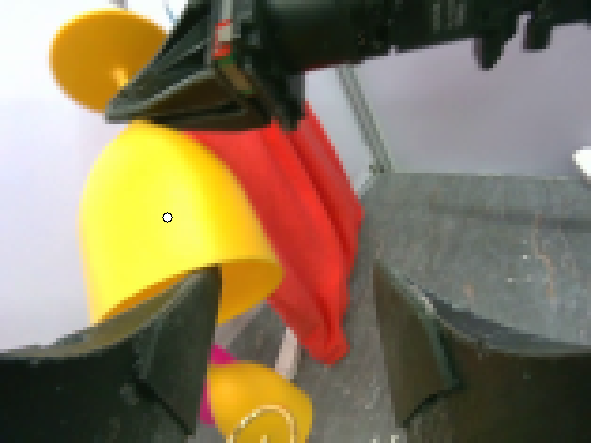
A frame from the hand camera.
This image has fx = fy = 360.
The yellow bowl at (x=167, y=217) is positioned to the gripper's left.
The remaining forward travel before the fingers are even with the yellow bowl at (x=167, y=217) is 1.2 centimetres.
